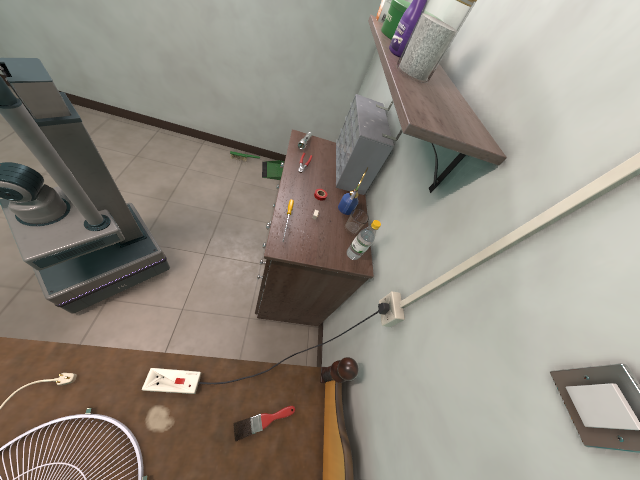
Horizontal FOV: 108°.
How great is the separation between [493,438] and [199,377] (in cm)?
88.6

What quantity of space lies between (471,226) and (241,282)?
1.438 meters

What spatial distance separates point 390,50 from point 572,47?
17.46 inches

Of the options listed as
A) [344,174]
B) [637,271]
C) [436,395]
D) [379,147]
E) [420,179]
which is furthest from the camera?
[344,174]

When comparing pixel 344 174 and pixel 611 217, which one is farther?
pixel 344 174

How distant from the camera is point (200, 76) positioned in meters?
1.867

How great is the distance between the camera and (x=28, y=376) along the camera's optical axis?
0.751m

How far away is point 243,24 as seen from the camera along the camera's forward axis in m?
1.600

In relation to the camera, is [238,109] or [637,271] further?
[238,109]

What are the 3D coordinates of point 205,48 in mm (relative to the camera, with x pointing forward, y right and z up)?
(1718, -849, 1419)

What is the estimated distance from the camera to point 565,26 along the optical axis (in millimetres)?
437

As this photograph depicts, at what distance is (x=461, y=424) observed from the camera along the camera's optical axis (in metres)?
0.472

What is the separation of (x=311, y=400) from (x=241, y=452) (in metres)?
0.286

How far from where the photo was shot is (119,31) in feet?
5.449

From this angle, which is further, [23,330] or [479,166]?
[23,330]

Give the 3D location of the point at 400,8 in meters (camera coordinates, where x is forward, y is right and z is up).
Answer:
(0.750, 0.261, 0.749)

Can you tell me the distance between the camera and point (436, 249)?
64.7cm

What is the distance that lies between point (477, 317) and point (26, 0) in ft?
10.123

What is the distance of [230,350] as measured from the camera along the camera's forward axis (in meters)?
1.369

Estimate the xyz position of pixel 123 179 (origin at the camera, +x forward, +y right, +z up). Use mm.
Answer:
(1801, -1526, 470)

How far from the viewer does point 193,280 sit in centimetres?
153.1

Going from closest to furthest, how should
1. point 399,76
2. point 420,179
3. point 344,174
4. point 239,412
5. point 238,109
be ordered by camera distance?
point 399,76 < point 420,179 < point 239,412 < point 344,174 < point 238,109

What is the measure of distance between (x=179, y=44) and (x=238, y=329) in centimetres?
208.1
